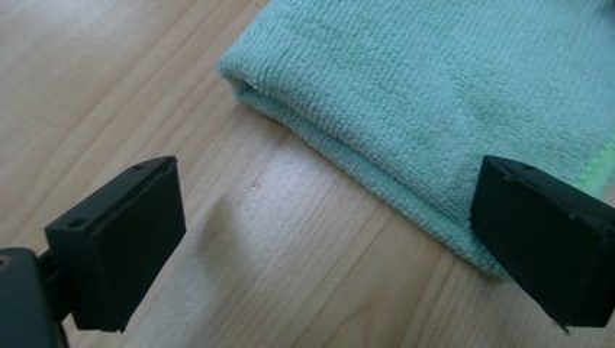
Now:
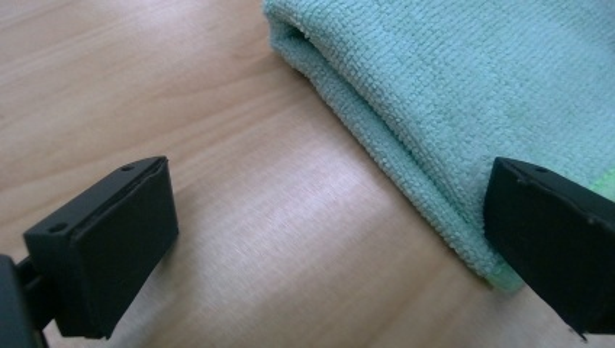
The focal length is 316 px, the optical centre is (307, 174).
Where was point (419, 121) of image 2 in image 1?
moved
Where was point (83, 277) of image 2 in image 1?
on the gripper
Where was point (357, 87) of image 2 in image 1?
moved
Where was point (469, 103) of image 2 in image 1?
moved
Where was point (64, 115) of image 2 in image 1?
out of view
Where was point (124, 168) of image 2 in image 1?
on the gripper
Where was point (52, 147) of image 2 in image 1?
out of view
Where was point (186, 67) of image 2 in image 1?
out of view
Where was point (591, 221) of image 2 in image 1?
on the gripper
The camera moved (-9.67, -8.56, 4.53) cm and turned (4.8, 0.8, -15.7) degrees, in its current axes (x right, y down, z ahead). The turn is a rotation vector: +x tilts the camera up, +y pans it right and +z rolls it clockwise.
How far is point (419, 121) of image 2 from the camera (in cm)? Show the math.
Match in image 1: it moved, so can't triangulate
Depth ≈ 8.8 cm
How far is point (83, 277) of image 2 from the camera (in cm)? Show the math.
Match in image 1: it moves with the camera, so can't triangulate
Depth ≈ 5.6 cm
